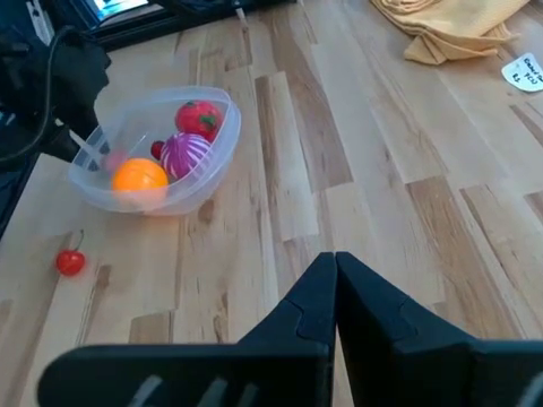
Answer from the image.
[INFO] range to the spot at pixel (x=1, y=320): 365 millimeters
[INFO] measured depth of the spot at pixel (x=269, y=101): 479 millimeters
[INFO] distance the spot at pixel (x=46, y=61) to the spot at pixel (x=213, y=162): 162 millimeters
[INFO] d(the spot at pixel (x=44, y=143), the spot at pixel (x=541, y=88)): 493 millimeters
[INFO] sensor-to-spot at pixel (x=158, y=191) distance: 345 millimeters
